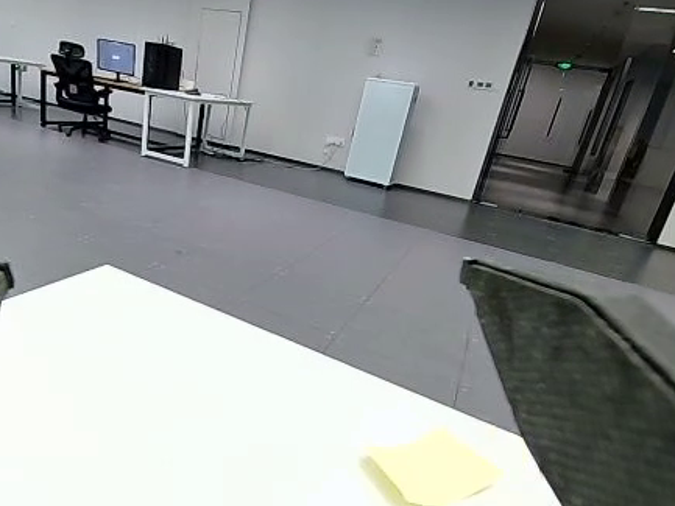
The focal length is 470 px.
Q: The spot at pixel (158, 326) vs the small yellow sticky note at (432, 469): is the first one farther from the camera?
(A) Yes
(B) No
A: (A) Yes
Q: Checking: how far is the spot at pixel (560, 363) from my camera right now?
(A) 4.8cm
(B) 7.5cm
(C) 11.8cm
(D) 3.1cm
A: (B) 7.5cm
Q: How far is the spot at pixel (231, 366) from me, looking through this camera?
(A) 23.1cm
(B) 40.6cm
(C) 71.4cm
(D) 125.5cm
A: (B) 40.6cm
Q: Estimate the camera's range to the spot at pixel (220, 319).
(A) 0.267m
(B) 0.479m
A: (B) 0.479m
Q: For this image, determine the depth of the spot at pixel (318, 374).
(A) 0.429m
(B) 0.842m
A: (A) 0.429m
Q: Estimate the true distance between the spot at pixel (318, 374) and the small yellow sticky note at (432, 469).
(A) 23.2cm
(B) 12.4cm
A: (B) 12.4cm
